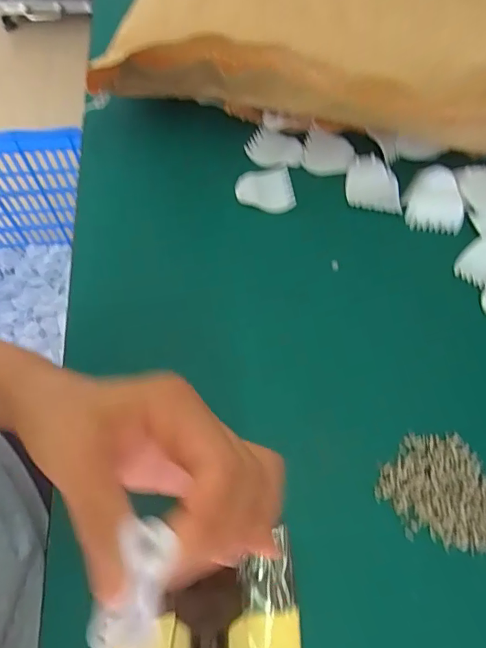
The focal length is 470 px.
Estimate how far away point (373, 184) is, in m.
0.39
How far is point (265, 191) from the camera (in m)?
0.39
